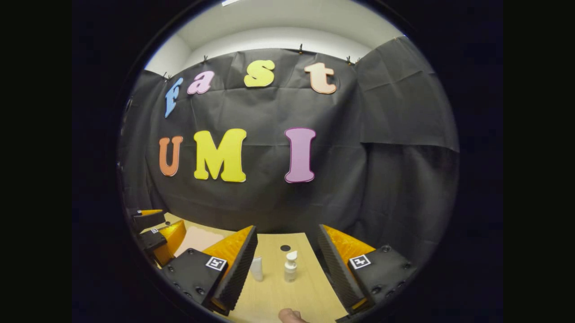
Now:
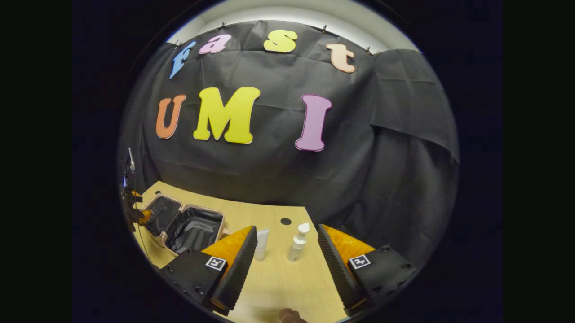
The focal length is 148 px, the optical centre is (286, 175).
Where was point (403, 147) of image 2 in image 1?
[395, 162]
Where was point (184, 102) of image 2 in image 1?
[182, 143]
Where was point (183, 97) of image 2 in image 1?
[180, 138]
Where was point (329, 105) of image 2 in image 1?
[313, 134]
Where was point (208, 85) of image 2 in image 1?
[200, 127]
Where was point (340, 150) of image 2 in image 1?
[332, 176]
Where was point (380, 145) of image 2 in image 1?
[373, 162]
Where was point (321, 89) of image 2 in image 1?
[304, 118]
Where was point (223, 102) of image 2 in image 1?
[215, 145]
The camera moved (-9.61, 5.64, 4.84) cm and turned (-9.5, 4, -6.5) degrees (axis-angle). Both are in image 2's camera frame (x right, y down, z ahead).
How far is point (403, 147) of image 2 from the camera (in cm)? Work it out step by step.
Same point in image 1: (395, 162)
Lens distortion: too large to triangulate
Depth by eye ~ 65.0 cm
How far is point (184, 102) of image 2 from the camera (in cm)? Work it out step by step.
Same point in image 1: (182, 143)
Lens distortion: too large to triangulate
Depth by eye ~ 59.9 cm
